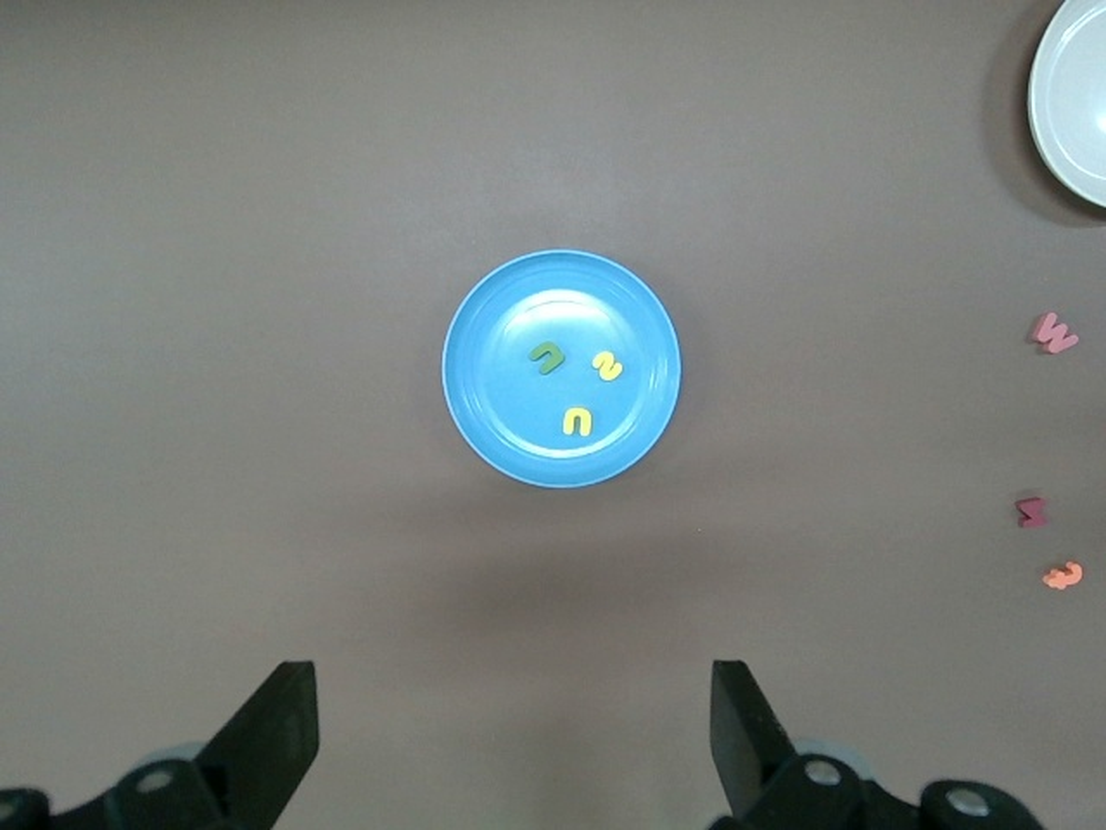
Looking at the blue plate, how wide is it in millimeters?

Roughly 197 millimeters

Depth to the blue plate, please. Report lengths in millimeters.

Roughly 571 millimeters

